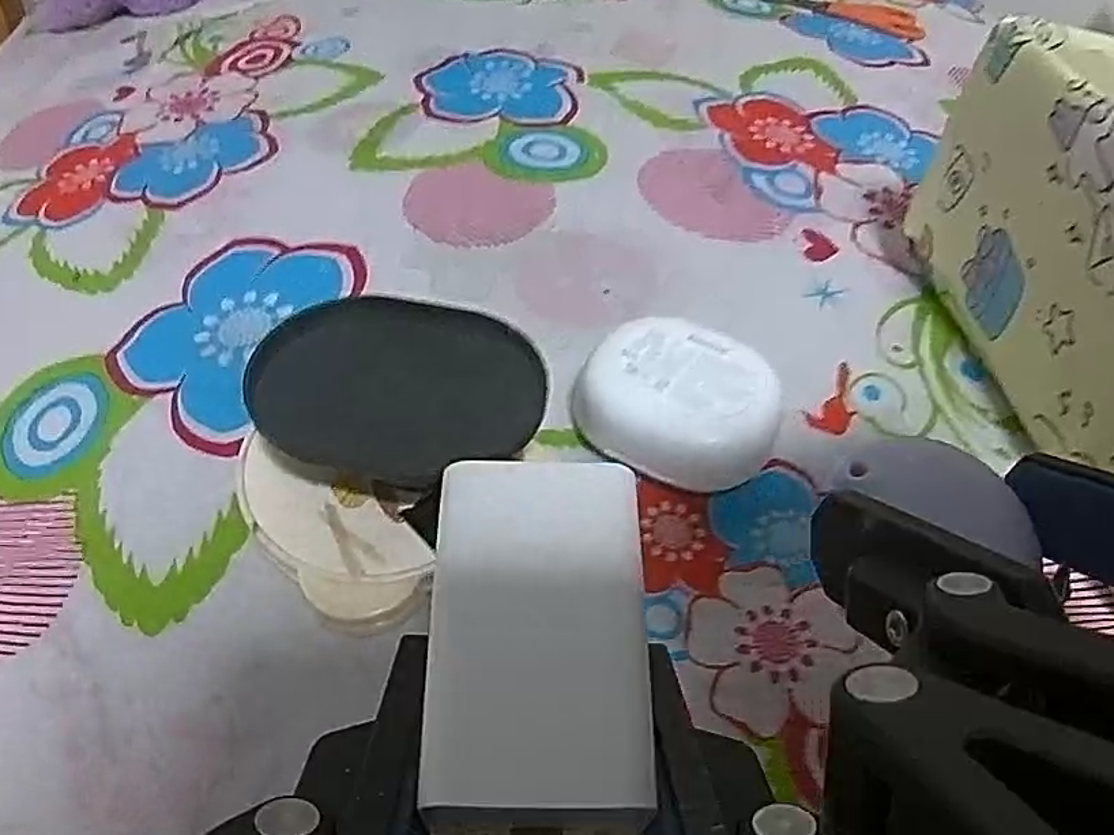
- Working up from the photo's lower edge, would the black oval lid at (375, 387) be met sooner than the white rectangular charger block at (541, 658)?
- No.
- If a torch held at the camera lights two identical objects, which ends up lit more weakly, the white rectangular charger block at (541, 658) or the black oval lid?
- The black oval lid.
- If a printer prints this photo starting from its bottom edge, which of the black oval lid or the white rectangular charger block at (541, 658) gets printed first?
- The white rectangular charger block.
